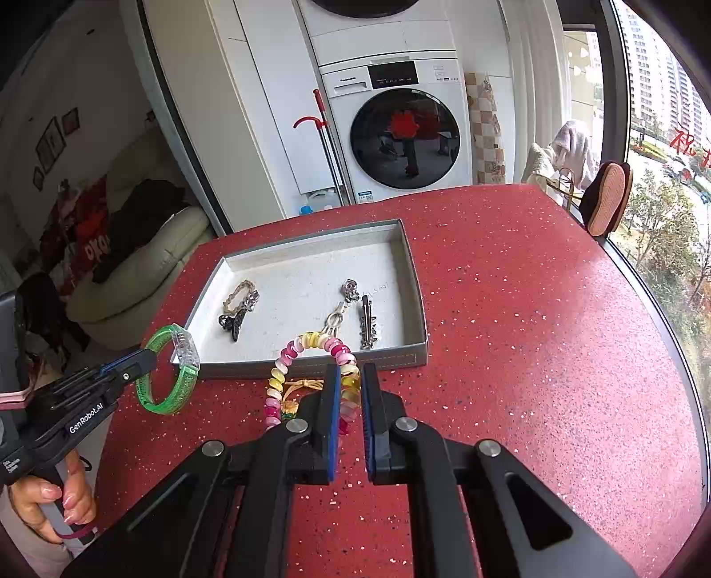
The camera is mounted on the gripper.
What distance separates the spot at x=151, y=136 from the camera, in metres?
roughly 1.03 m
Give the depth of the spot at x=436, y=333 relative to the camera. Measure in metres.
roughly 0.27 m
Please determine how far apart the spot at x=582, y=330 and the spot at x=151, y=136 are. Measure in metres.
roughly 1.88 m
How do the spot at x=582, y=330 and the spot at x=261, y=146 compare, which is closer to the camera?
the spot at x=582, y=330
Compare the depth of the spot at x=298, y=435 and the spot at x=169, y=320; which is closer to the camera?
the spot at x=298, y=435
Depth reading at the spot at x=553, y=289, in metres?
roughly 0.26 m
